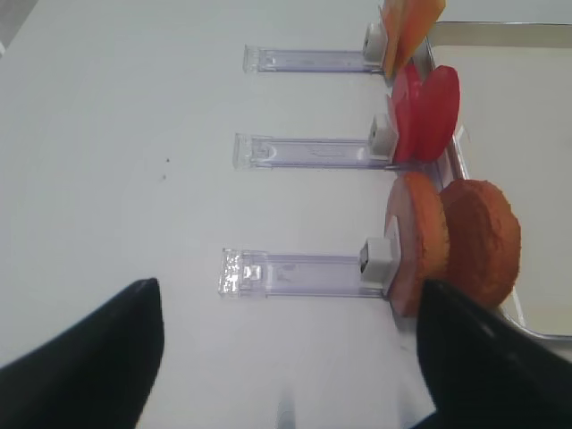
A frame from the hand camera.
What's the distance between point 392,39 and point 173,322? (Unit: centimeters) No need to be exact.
33 cm
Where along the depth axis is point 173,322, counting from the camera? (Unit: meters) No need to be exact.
0.32 m
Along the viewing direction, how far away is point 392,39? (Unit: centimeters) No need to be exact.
43 cm
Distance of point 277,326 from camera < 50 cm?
Yes
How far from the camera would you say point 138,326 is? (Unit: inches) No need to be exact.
4 in
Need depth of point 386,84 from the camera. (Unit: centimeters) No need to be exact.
47 cm
